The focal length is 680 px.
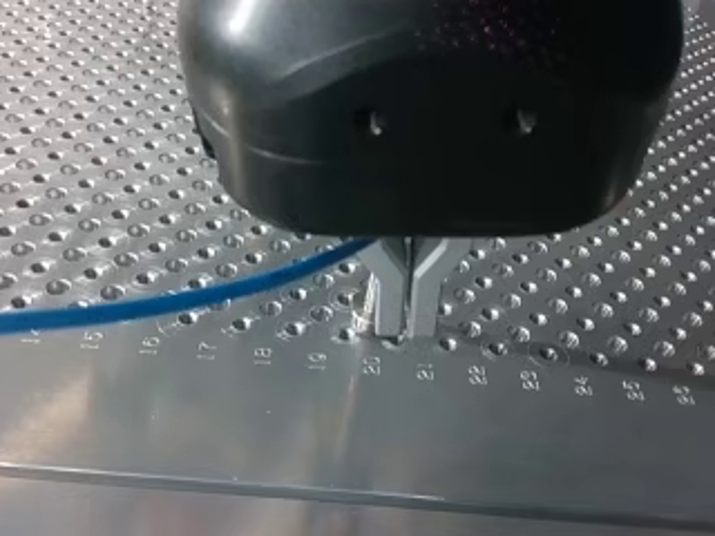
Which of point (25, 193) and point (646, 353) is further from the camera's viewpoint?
point (25, 193)

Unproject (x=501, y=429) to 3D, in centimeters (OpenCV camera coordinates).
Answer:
(5.0, 5.6, 23.3)

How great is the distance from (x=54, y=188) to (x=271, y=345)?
134 mm

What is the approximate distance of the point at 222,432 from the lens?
0.217 meters

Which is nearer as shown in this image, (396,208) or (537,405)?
(396,208)

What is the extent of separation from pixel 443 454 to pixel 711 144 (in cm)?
31.8

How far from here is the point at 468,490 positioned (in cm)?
21.3

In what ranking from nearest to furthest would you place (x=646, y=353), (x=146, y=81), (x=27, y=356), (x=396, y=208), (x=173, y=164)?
(x=396, y=208) < (x=27, y=356) < (x=646, y=353) < (x=173, y=164) < (x=146, y=81)

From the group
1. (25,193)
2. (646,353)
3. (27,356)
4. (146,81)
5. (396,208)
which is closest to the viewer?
(396,208)

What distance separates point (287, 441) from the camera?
0.714 ft

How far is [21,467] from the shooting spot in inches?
7.80

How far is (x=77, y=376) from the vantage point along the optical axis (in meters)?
0.226

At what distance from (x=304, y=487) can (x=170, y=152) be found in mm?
199

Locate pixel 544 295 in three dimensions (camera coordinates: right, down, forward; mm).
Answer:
(80, 12, 293)

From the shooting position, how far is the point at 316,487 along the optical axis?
0.674 feet

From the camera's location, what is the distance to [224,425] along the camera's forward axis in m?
0.219

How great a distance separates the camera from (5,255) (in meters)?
0.267

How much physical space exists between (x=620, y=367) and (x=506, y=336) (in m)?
0.045

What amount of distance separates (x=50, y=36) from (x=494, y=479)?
0.374 metres

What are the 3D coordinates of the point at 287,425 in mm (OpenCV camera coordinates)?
(-23, 52, 222)

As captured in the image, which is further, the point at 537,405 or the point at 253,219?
the point at 253,219

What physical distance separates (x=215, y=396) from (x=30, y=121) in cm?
20.2

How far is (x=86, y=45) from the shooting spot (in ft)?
1.375
